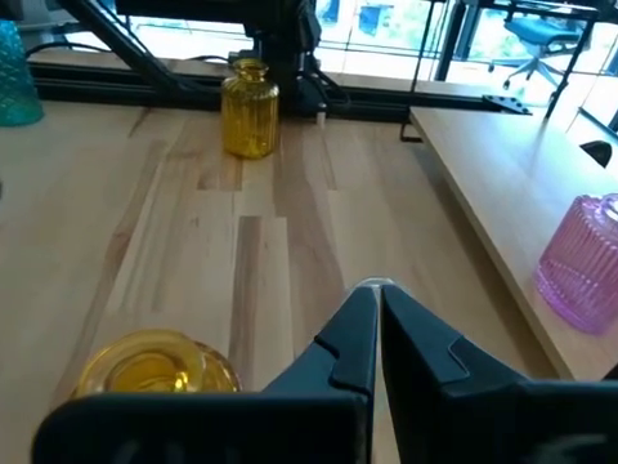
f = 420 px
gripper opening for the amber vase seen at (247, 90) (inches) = 2
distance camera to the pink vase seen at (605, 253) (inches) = 10
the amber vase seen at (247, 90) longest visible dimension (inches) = 4
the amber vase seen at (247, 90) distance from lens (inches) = 17
